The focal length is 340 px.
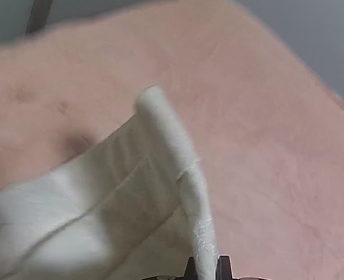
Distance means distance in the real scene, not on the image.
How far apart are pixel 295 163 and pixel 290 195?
0.04m

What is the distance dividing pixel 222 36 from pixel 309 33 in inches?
44.04

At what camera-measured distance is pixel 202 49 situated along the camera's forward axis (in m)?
0.38

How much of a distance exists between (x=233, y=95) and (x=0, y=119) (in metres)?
0.24

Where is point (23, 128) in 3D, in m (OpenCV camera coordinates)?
(-0.106, -0.011, 0.225)

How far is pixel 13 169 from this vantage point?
207mm

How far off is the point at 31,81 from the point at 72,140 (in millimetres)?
65

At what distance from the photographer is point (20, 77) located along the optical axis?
0.25 meters

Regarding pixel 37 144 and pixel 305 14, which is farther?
pixel 305 14

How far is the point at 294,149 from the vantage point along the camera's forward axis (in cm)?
36.2

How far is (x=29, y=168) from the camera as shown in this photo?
213 millimetres

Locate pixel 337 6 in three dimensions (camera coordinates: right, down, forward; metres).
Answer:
(0.676, -0.591, 1.238)

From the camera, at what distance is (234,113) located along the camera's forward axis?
0.34m

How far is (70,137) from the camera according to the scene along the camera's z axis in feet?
0.79

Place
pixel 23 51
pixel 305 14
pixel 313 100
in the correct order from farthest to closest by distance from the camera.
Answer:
1. pixel 305 14
2. pixel 313 100
3. pixel 23 51

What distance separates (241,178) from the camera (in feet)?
0.98

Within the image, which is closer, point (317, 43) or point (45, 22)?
point (45, 22)

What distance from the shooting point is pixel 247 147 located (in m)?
0.33

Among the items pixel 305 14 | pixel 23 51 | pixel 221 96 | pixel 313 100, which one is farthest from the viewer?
pixel 305 14

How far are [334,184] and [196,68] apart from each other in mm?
207

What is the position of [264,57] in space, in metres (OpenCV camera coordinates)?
(0.125, -0.118, 0.451)

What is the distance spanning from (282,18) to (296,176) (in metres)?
1.27

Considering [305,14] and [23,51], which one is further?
[305,14]
